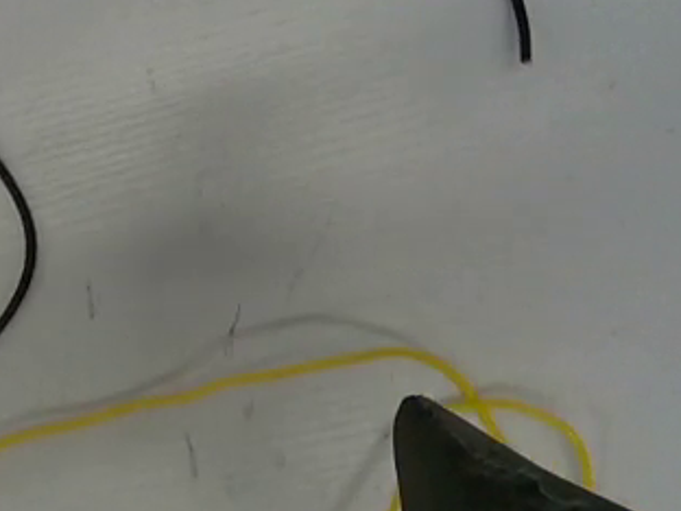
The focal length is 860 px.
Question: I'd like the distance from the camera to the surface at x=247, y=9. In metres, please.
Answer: 0.253 metres

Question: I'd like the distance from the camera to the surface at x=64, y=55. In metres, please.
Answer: 0.248 metres

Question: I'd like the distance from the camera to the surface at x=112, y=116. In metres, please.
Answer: 0.251 metres

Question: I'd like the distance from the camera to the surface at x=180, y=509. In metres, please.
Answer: 0.269 metres

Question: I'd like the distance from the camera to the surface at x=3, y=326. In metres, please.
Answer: 0.253 metres

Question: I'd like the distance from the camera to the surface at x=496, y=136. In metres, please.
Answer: 0.267 metres

